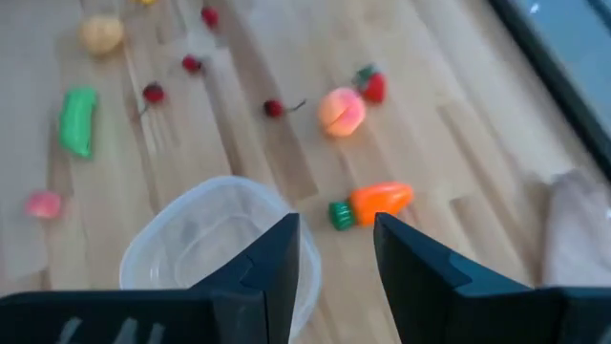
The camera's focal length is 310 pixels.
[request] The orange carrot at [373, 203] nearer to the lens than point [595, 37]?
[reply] yes
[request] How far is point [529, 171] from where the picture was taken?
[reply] approx. 37.1 centimetres
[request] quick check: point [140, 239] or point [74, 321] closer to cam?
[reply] point [74, 321]
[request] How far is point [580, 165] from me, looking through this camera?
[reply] approx. 37.1 centimetres
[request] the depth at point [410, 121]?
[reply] approx. 38.7 centimetres
